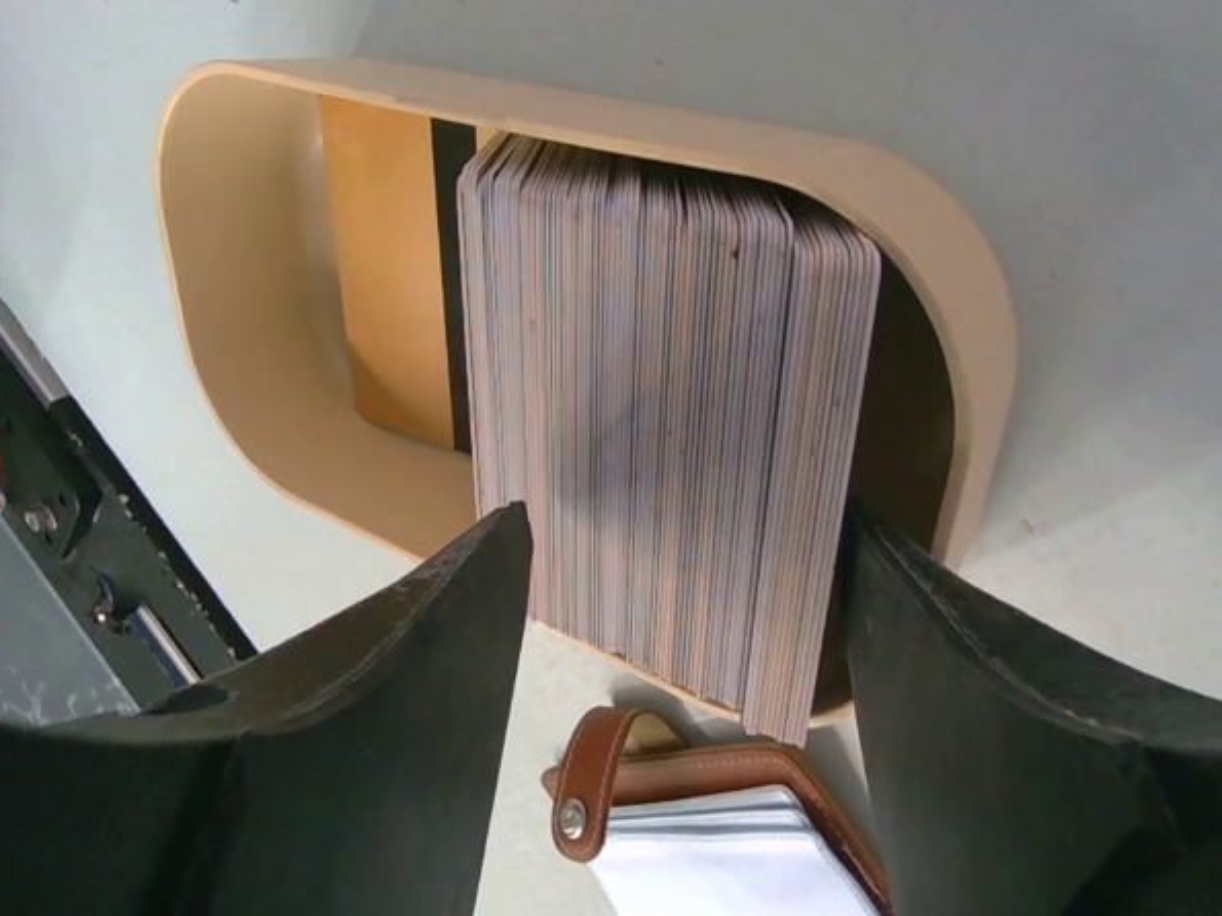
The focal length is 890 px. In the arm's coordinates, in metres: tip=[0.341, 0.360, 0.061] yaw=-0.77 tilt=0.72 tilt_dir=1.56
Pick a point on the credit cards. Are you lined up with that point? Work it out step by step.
Credit cards: at (666, 385)
Where the gripper would land, going straight down: (682, 523)
Error right in the picture ≈ 0.000 m
Error up in the picture ≈ 0.026 m
Picture right, in the arm's axes = (cos(yaw), sin(yaw)) = (cos(-0.77), sin(-0.77)) = (0.718, -0.696)
Picture up, in the arm's axes = (-sin(yaw), cos(yaw)) = (0.696, 0.718)
Move = error right * picture right + error up * picture up = 0.000 * (0.718, -0.696) + 0.026 * (0.696, 0.718) = (0.018, 0.019) m
Target = tip + move = (0.341, 0.360) + (0.018, 0.019) = (0.359, 0.379) m
Distance to move = sqrt(0.018^2 + 0.019^2) = 0.026 m
Lined up (within 0.02 m)? 0.026 >= 0.02, so no
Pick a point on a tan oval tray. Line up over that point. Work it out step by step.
Tan oval tray: at (964, 280)
Where the gripper would land, going straight down: (682, 523)
Error right in the picture ≈ 0.037 m
Error up in the picture ≈ 0.043 m
Picture right, in the arm's axes = (cos(yaw), sin(yaw)) = (cos(-0.77), sin(-0.77)) = (0.718, -0.696)
Picture up, in the arm's axes = (-sin(yaw), cos(yaw)) = (0.696, 0.718)
Move = error right * picture right + error up * picture up = 0.037 * (0.718, -0.696) + 0.043 * (0.696, 0.718) = (0.056, 0.005) m
Target = tip + move = (0.341, 0.360) + (0.056, 0.005) = (0.397, 0.365) m
Distance to move = sqrt(0.056^2 + 0.005^2) = 0.056 m
Lined up before the move (within 0.02 m)? 0.056 >= 0.02, so no
